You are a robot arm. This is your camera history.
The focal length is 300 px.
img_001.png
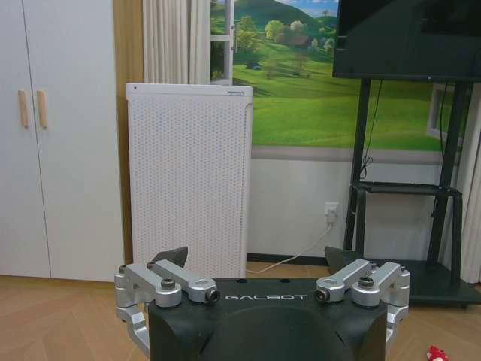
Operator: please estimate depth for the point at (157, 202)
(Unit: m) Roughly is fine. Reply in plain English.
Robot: 1.4 metres.
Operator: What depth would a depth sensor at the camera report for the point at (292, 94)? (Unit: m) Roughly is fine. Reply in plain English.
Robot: I'd say 1.7 metres.
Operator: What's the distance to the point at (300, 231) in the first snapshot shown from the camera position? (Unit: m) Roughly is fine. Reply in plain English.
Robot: Close to 1.9 metres.
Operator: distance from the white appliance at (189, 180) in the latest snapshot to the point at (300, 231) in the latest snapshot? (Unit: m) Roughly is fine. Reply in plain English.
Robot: About 0.9 metres.
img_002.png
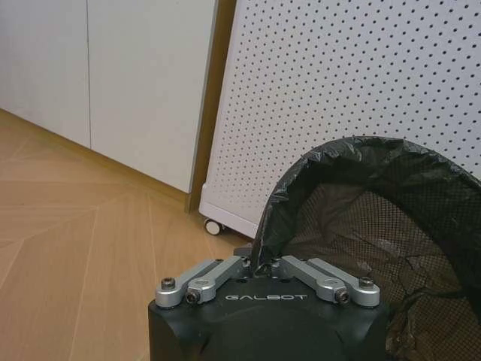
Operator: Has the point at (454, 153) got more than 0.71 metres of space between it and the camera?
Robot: no
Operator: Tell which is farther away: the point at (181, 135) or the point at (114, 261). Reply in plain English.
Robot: The point at (181, 135) is the more distant one.
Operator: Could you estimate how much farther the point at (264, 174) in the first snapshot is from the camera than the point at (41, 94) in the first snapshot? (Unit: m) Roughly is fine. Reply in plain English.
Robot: The point at (264, 174) in the first snapshot is farther by 0.5 metres.
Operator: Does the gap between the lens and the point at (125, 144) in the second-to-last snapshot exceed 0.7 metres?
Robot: yes
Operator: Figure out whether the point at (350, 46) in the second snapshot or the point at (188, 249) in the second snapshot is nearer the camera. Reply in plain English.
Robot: It looks like the point at (350, 46) in the second snapshot is nearer.
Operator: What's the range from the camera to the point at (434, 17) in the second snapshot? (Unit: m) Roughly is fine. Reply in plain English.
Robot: About 0.5 metres from the camera.
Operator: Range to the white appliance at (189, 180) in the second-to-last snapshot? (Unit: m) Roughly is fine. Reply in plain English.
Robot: Roughly 1.3 metres from the viewpoint.
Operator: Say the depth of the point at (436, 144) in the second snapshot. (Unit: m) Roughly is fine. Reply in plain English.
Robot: Close to 0.5 metres.
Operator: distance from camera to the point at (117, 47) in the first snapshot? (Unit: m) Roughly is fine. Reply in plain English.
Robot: Roughly 1.3 metres.
